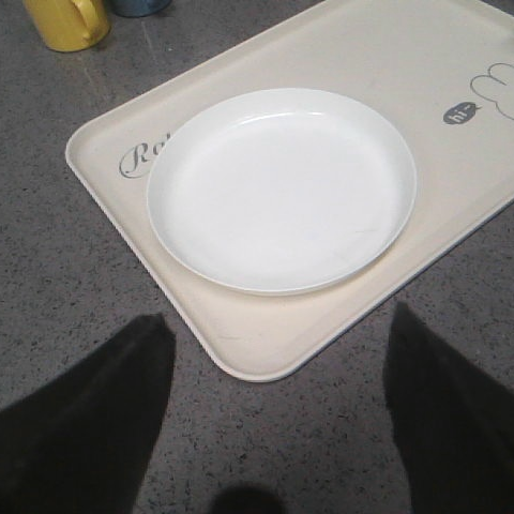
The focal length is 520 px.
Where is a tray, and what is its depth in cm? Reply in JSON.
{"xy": [490, 99], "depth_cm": 41.8}
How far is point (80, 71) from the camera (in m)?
0.49
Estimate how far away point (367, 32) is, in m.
0.49
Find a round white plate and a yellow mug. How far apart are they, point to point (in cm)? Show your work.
Round white plate: pixel (284, 187), depth ≈ 37.8 cm
Yellow mug: pixel (70, 26), depth ≈ 48.8 cm
Difference across the image ≈ 25.2 cm
Depth difference = 48.8 - 37.8 = 11.0 cm
Straight-line distance = sqrt(difference across the image^2 + depth difference^2) = sqrt(25.2^2 + 11.0^2) = 27.5 cm
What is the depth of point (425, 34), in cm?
47.7
